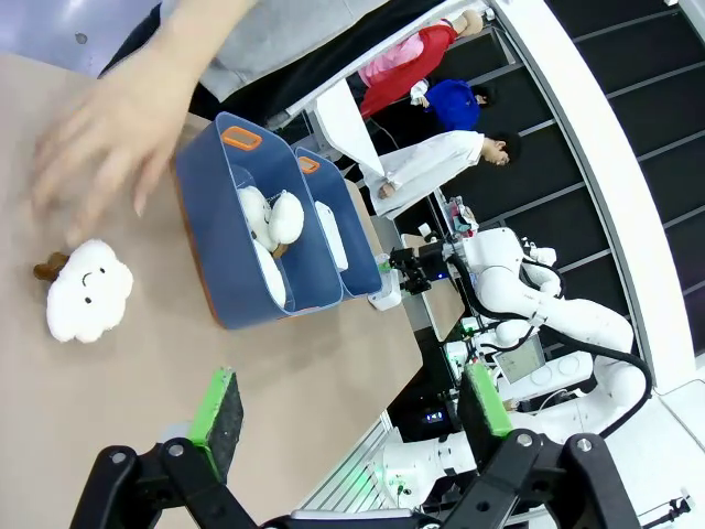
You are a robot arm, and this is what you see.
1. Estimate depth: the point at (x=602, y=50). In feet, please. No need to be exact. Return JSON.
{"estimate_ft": 11}
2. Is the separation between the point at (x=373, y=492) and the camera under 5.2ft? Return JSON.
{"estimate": true}
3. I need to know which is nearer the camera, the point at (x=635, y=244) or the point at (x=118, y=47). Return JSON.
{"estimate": "point at (x=118, y=47)"}
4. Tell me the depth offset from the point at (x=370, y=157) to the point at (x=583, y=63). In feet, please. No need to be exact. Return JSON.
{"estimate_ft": 7}
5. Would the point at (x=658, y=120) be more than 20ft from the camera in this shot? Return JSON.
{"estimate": false}
